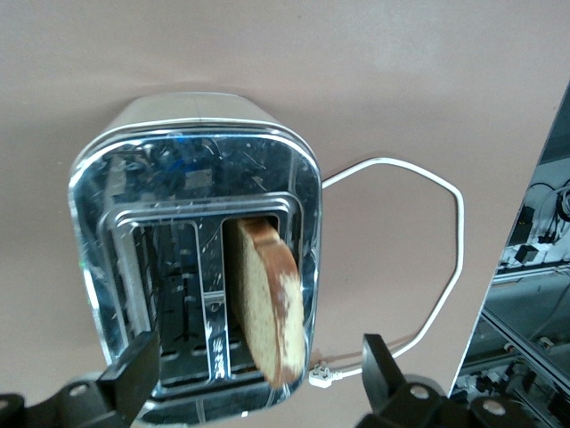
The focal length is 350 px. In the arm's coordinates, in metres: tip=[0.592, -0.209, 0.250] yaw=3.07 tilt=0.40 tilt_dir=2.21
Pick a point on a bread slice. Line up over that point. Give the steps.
Bread slice: pixel (264, 274)
Spot straight below the gripper: (238, 259)
Gap right in the picture: about 0.011 m
Gap up in the picture: about 0.007 m (measured parallel to the ground, though from here the point appears below the landing spot)
Picture right, in the arm's axes = (cos(yaw), sin(yaw)) = (cos(3.07), sin(3.07)) = (-0.997, 0.072)
Picture up, in the arm's axes = (-sin(yaw), cos(yaw)) = (-0.072, -0.997)
Move = gap right * picture right + gap up * picture up = 0.011 * (-0.997, 0.072) + 0.007 * (-0.072, -0.997) = (-0.011, -0.006) m
Target = tip + move = (0.592, -0.209) + (-0.011, -0.006) = (0.581, -0.215) m
Length of the move = sqrt((-0.011)^2 + (-0.006)^2) = 0.013 m
Lined up before the move (within 0.02 m)? 0.013 < 0.02, so yes
